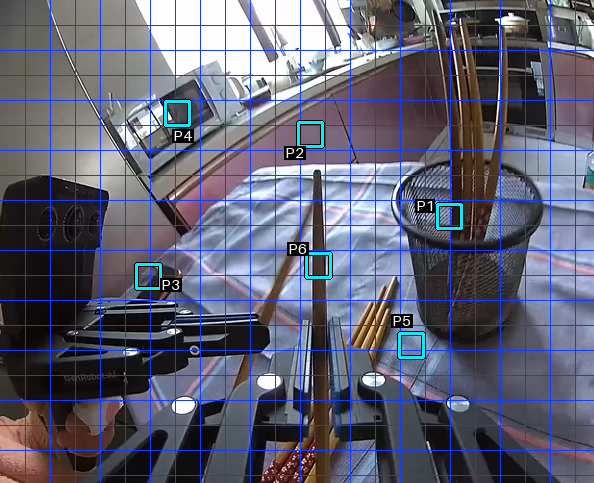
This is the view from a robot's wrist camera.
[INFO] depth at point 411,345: 6.8 inches
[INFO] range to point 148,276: 16.6 inches
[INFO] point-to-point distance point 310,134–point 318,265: 34.7 inches
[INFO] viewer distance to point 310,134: 36.5 inches
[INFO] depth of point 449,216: 6.8 inches
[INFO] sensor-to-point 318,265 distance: 5.6 inches
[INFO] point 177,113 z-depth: 31.3 inches
